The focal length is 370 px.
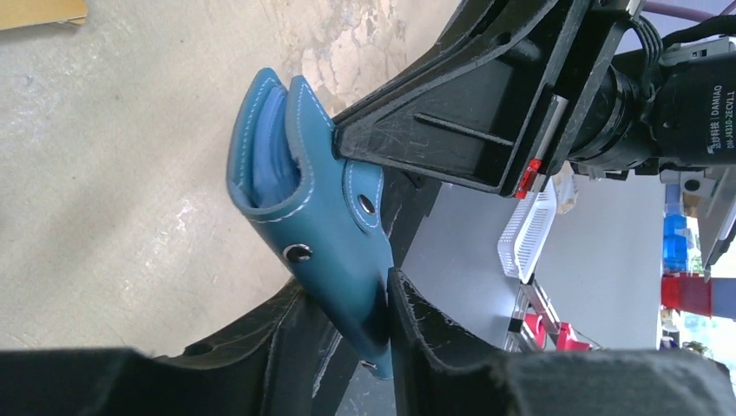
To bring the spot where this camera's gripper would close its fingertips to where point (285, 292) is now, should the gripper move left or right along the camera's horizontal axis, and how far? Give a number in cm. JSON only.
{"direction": "left", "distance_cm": 1.8}

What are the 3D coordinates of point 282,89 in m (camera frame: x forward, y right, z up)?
(0.127, -0.031, 0.041)

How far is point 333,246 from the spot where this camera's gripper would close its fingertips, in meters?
0.05

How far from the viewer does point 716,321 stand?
217.0 centimetres

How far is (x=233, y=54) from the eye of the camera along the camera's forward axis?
1.048 feet

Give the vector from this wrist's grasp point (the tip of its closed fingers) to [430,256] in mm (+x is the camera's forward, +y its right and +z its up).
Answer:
(397, 90, -41)

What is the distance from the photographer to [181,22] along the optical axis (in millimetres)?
287

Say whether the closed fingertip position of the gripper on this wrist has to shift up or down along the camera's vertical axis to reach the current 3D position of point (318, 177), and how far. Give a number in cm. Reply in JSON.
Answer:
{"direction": "up", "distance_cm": 3.4}

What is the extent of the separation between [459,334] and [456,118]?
0.360 ft

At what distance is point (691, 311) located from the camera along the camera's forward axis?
218.8 centimetres

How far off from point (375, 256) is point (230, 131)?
9.27 inches

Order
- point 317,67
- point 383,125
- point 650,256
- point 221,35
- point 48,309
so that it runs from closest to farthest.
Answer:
point 383,125 < point 48,309 < point 221,35 < point 317,67 < point 650,256

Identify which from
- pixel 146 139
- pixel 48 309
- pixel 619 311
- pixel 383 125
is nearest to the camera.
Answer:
pixel 383 125

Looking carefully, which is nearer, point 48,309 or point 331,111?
point 48,309

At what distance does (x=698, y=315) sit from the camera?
222.1cm

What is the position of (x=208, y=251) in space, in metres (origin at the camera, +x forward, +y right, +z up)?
(0.304, -0.135, -0.033)

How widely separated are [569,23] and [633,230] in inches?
98.13

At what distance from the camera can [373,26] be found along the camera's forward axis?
0.46 metres

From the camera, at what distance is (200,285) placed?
0.30 m

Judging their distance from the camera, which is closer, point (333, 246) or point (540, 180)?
point (333, 246)

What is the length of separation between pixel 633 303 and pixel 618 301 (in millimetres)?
333

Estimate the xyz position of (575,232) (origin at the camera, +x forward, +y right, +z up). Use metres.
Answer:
(1.262, 0.685, -0.073)

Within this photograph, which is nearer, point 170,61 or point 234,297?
point 170,61

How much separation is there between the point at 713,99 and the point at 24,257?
378mm

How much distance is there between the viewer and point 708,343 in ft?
7.17

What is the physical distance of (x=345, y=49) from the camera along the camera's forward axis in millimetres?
423

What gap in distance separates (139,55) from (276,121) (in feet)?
0.72
